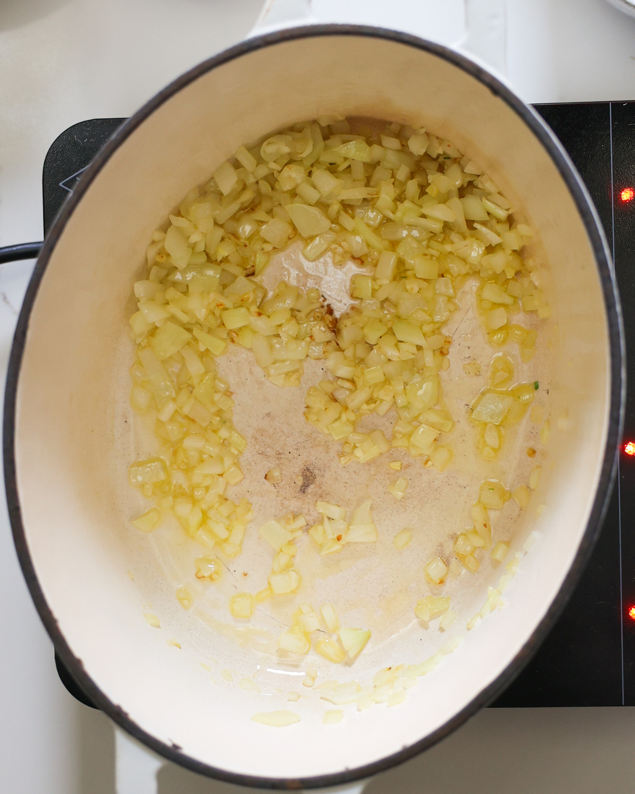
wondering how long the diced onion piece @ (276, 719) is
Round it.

2 cm

